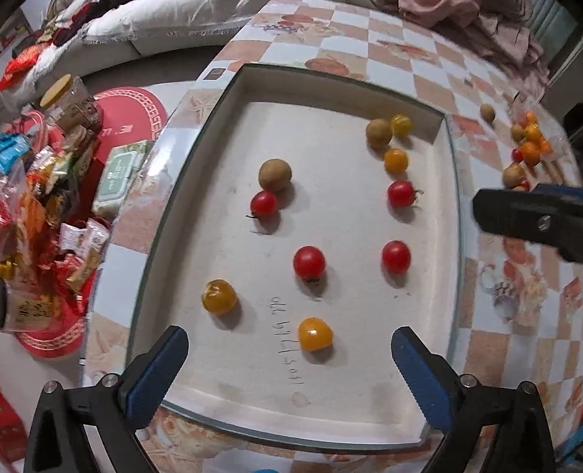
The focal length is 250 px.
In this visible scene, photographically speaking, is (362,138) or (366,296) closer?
(366,296)

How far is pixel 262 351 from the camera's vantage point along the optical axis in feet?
0.494

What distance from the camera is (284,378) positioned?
0.145m

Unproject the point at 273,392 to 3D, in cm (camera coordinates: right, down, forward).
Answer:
(-1.2, 10.5, 14.2)

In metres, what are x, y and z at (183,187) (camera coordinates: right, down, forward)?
(-0.077, -0.036, 0.164)

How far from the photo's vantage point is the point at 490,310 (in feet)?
0.547

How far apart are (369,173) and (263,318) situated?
0.467 ft

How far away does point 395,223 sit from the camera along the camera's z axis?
0.601 feet

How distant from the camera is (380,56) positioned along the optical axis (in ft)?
0.868

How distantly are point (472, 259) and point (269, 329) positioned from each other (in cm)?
18.6

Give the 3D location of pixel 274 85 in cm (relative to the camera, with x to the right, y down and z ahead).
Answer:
(-1.7, -15.3, 21.5)

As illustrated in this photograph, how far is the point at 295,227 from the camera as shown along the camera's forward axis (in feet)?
0.583

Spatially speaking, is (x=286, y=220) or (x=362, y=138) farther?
(x=362, y=138)

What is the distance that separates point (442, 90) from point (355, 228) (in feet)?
0.885

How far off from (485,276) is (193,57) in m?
1.491

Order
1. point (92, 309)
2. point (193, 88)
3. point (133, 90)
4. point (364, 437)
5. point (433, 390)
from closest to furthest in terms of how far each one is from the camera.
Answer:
point (433, 390), point (364, 437), point (92, 309), point (193, 88), point (133, 90)

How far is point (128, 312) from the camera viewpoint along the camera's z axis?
15.7cm

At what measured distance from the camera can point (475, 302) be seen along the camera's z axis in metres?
0.169

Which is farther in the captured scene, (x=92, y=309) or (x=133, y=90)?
(x=133, y=90)

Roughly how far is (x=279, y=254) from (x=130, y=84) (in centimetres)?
149.1

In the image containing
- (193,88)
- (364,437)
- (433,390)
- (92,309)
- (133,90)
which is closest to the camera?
(433,390)

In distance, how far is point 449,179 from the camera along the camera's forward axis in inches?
6.92

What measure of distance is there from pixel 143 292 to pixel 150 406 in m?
0.088
